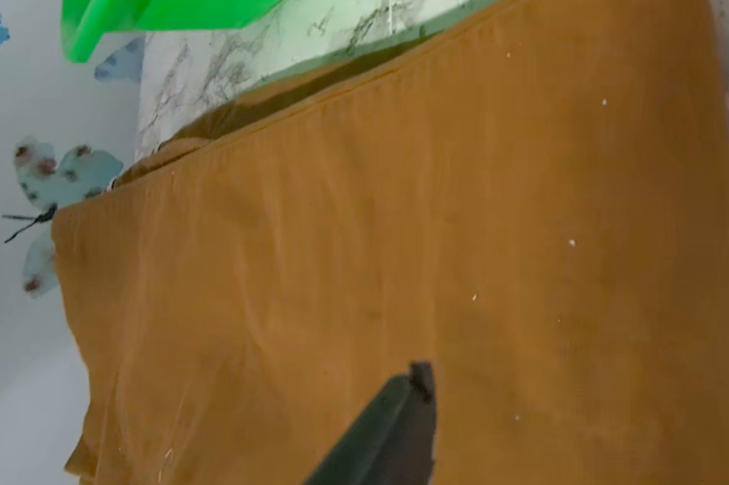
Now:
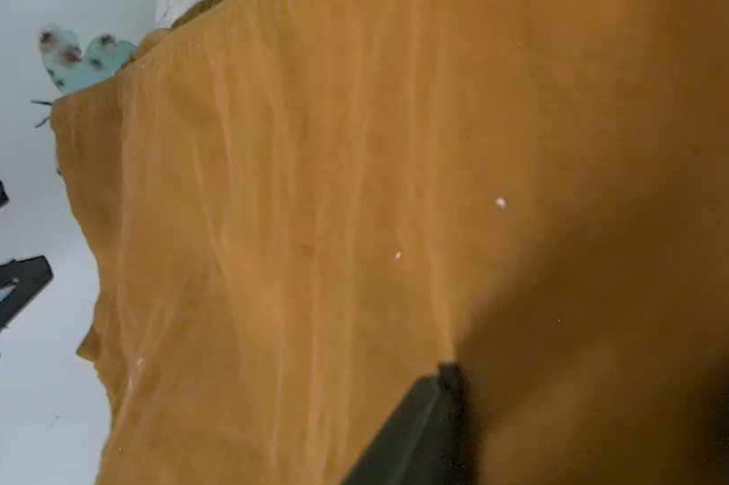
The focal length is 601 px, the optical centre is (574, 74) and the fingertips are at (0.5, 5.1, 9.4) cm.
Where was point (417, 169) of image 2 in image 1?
[495, 231]
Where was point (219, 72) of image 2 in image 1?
[271, 174]
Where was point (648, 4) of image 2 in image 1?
[659, 110]
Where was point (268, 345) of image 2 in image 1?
[330, 405]
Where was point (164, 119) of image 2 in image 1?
[201, 220]
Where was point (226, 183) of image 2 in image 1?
[275, 270]
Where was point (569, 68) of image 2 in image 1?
[611, 152]
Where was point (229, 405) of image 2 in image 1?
[284, 469]
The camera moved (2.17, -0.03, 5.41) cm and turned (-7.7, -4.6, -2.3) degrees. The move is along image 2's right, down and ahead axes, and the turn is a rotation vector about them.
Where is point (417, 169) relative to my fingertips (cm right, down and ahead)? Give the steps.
Same point in image 1: (495, 231)
Lens distortion: small
Without the rotation = (495, 231) rotated by (7.7, 4.6, 2.3) degrees = (541, 144)
Shift in x = 541 - 417 = 124 px
Pixels from centre = 541 - 574 = -33 px
Depth = (focal length · move right - pixels from centre · move ahead) / shift = (601 · 2.17 - (-33) · 5.41) / 124 = (1304.17 - (-178.53)) / 124 = 1482.7 / 124 = 12.0 cm
Right of the camera = (x - centre x) · depth / focal length = (417 - 574) · 12.0 / 601 = -3.1 cm
Down from the camera = (y - centre y) · depth / focal length = (169 - 74) · 12.0 / 601 = 1.9 cm
From the fingertips = (right, down, depth) - fingertips = (-3.1, 1.9, 12.0) - (0.5, 5.1, 9.4) = (-3.6, -3.2, 2.6) cm
Between the fingers? no
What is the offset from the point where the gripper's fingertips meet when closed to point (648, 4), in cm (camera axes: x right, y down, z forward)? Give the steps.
Same point in image 1: (659, 110)
Lens distortion: small
Without the rotation = (659, 110) rotated by (7.7, 4.6, 2.3) degrees = (709, 33)
Shift in x = 709 - 648 = 61 px
Pixels from centre = 709 - 574 = 135 px
Depth = (focal length · move right - pixels from centre · move ahead) / shift = (601 · 2.17 - 135 · 5.41) / 61 = (1304.17 - 730.35) / 61 = 573.82 / 61 = 9.4 cm
Right of the camera = (x - centre x) · depth / focal length = (648 - 574) · 9.4 / 601 = 1.2 cm
Down from the camera = (y - centre y) · depth / focal length = (4 - 74) · 9.4 / 601 = -1.1 cm
From the fingertips = (right, down, depth) - fingertips = (1.2, -1.1, 9.4) - (0.5, 5.1, 9.4) = (0.7, -6.2, 0.0) cm
Between the fingers? no
